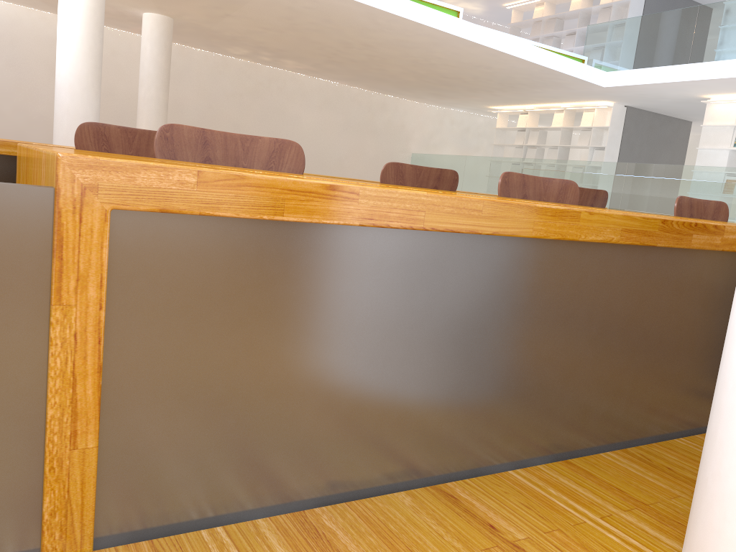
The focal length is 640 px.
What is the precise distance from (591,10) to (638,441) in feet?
38.5

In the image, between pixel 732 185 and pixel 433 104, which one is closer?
pixel 732 185

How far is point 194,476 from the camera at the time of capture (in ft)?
2.39

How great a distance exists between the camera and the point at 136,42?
10.6 meters

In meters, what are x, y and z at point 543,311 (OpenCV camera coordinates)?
(0.27, 0.05, 0.97)

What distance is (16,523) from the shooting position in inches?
25.2

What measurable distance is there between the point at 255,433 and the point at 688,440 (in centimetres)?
88

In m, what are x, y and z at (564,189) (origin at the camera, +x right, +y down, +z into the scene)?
(0.70, -0.31, 2.28)

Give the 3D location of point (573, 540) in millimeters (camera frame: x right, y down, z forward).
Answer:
(259, 334, 803)

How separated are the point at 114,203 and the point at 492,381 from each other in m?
0.59

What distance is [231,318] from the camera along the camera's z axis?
28.2 inches

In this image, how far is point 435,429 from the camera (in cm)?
91

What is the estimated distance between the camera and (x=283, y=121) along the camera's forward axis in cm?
1215

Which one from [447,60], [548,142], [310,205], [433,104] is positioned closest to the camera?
[310,205]

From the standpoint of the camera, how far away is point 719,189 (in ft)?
10.7

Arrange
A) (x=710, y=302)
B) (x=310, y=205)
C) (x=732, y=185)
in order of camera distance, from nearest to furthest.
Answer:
(x=310, y=205) → (x=710, y=302) → (x=732, y=185)

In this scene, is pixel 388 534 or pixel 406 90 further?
pixel 406 90

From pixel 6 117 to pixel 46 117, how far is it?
0.56 m

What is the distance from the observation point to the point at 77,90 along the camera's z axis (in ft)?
20.8

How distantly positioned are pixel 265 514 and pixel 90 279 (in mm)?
365

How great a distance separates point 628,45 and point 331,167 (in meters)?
5.90

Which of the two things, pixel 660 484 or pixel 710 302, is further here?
pixel 710 302

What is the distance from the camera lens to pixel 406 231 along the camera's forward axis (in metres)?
0.82
